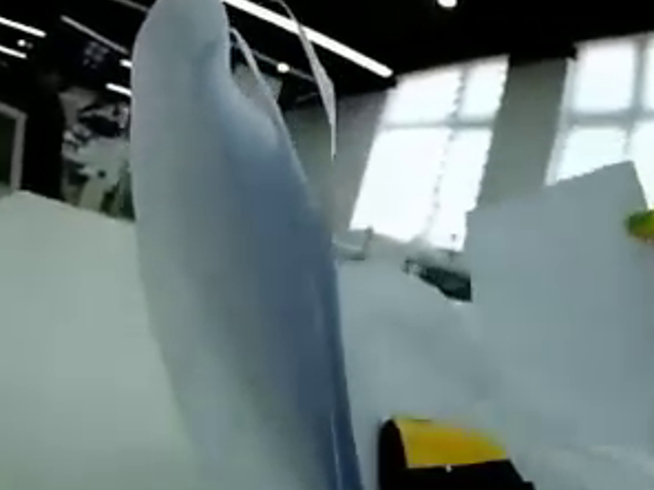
Seen from the camera, of the surface at (597, 310) and the surface at (418, 259) the further one is the surface at (418, 259).
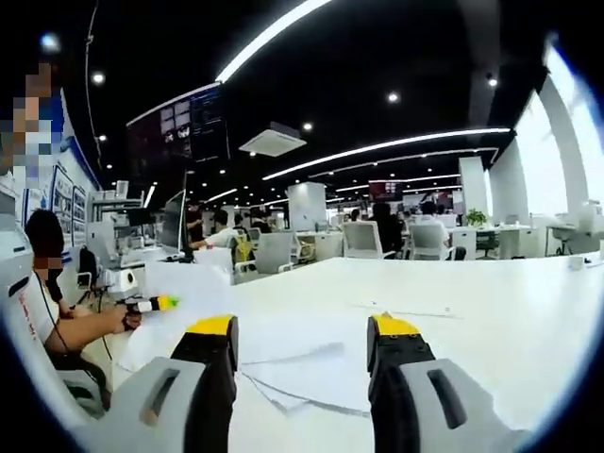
Seen from the camera, of the surface at (178, 197) and the surface at (260, 327) the further one is the surface at (178, 197).
